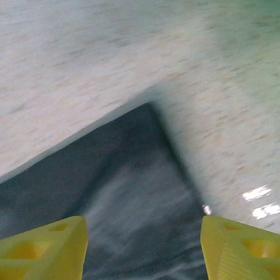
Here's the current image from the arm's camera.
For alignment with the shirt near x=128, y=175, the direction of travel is left.
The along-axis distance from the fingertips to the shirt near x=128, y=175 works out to 0.088m.
